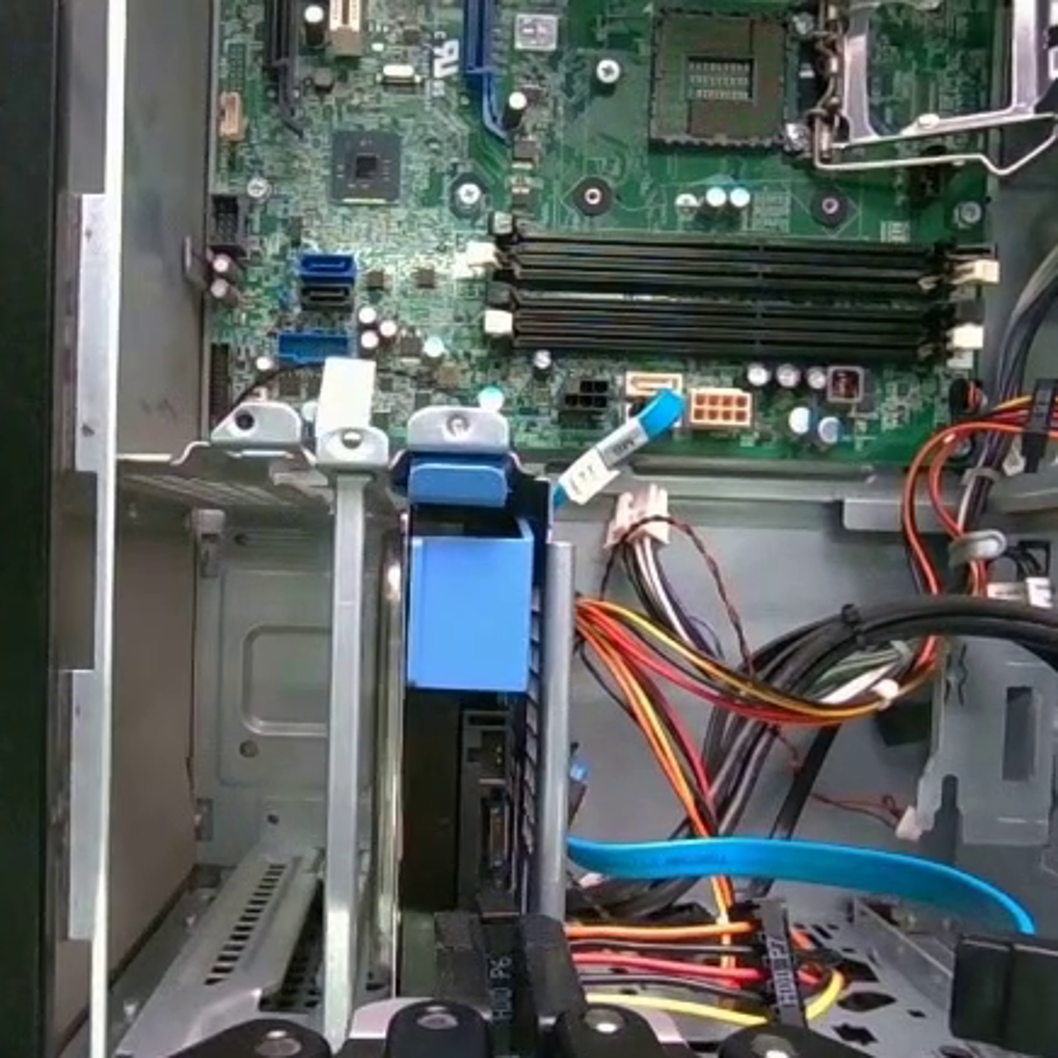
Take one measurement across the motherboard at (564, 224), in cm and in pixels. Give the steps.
Physical span ≈ 24.1 cm
Edges: (211, 214), (982, 236)
Span in the image = √((982 - 211)² + (236 - 214)²) = 771 px
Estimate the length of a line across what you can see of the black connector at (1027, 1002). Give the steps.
Physical span ≈ 1.5 cm
Edges: (1020, 1052), (1037, 939)
Span in the image = √((1037 - 1020)² + (1052 - 939)²) = 114 px
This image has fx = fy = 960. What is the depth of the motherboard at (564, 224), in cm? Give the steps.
Distance from the camera = focal length · physical span / span in the image = 960 · 24.1 / 771 = 30.0 cm
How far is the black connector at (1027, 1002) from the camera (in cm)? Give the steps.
Distance from the camera = focal length · physical span / span in the image = 960 · 1.5 / 114 = 12.6 cm
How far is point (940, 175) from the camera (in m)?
0.290
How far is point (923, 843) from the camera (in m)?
0.316
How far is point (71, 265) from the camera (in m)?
0.150
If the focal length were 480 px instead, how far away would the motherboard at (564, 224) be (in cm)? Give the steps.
Distance from the camera = focal length · physical span / span in the image = 480 · 24.1 / 771 = 15.0 cm
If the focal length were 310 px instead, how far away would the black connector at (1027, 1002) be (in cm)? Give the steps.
Distance from the camera = focal length · physical span / span in the image = 310 · 1.5 / 114 = 4.1 cm
